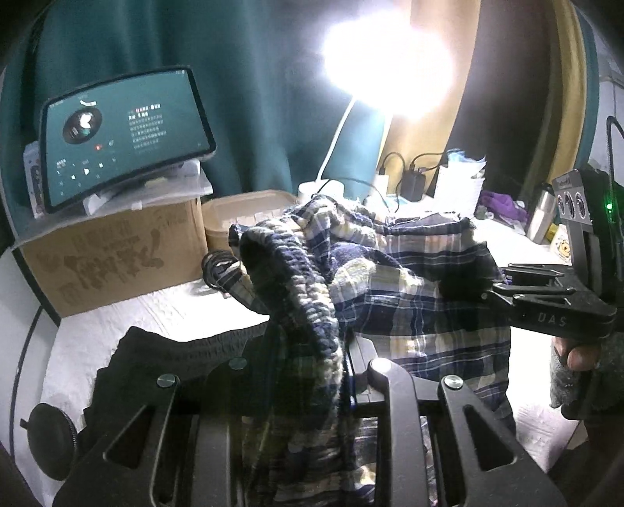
The dark garment at [164, 351] sits 0.19m from the camera.
The cardboard box at [117, 254] sits 0.22m from the camera.
The tablet at [121, 137] sits 0.20m from the camera.
Pixel [269, 140] sits 0.35m from the camera.
Pixel [363, 144] sits 0.37m from the camera.
Pixel [435, 101] sits 0.38m from the camera.
Relative to the camera, pixel [144, 97] sits at a depth of 0.21m.
